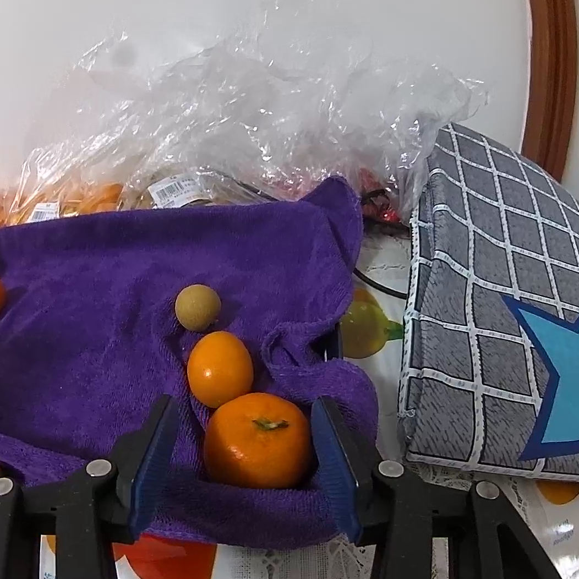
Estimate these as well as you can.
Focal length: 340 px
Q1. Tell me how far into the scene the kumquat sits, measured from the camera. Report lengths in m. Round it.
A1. That's 0.15 m.

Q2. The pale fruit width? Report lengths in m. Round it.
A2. About 0.03 m across.

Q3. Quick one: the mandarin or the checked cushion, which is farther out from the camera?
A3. Farther: the checked cushion

